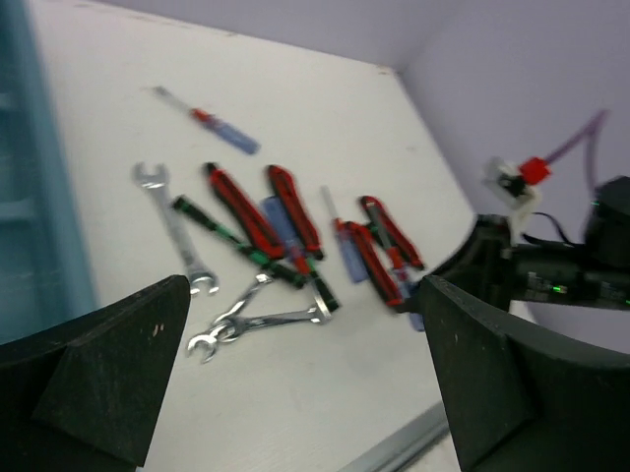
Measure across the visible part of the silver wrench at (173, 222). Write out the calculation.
Physical size ≈ 15.8 cm
Edge pixels: (150, 174), (209, 293)
Size in pixels = sqrt((209 - 150)^2 + (293 - 174)^2) = 133 px
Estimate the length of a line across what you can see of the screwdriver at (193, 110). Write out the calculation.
Physical size ≈ 15.8 cm
Edge pixels: (156, 86), (256, 151)
Size in pixels = sqrt((256 - 156)^2 + (151 - 86)^2) = 119 px
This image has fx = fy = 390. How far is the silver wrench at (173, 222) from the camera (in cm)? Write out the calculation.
Depth = focal length * physical size / size in pixels = 390 * 15.8 / 133 = 46.3 cm
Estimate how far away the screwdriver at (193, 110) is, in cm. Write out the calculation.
Depth = focal length * physical size / size in pixels = 390 * 15.8 / 119 = 51.8 cm
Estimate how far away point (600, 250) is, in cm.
31.7
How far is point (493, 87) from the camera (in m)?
0.813
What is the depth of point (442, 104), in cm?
90.5
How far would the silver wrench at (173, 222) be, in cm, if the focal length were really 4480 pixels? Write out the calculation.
Depth = focal length * physical size / size in pixels = 4480 * 15.8 / 133 = 532.2 cm
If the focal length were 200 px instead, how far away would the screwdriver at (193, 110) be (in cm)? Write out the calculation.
Depth = focal length * physical size / size in pixels = 200 * 15.8 / 119 = 26.6 cm
